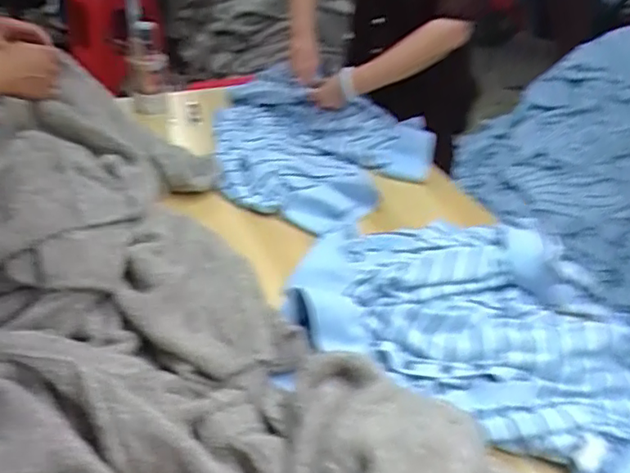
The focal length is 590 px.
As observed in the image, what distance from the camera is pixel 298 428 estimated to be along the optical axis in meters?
0.624

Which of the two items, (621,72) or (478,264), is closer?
(478,264)

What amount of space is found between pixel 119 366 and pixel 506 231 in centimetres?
57.5

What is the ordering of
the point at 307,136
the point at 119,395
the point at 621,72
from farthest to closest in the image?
the point at 621,72 → the point at 307,136 → the point at 119,395

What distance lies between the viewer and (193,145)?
1260 millimetres

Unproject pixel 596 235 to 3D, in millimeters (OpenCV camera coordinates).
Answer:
(879, -4, 1847)

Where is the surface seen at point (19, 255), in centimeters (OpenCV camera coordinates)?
(-36.2, 2.4, 72.6)

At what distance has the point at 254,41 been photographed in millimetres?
2492

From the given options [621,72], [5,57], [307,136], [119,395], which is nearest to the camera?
[119,395]

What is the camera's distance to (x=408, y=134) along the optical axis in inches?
48.07

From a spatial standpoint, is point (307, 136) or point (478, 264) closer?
point (478, 264)

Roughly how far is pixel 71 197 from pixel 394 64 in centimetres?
65.2

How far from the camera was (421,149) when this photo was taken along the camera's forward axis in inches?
47.61

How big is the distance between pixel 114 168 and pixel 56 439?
0.391 metres

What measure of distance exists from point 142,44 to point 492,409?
3.392 feet

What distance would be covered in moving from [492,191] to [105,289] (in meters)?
1.587

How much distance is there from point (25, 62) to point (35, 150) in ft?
0.440

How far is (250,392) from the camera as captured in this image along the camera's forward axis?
2.302 feet

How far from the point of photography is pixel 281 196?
1085mm

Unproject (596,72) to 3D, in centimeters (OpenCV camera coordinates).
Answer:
(89.1, -52.0, 187.7)

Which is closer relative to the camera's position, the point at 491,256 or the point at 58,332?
the point at 58,332

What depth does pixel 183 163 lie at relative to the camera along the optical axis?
1.111 metres

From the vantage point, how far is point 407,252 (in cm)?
94.4
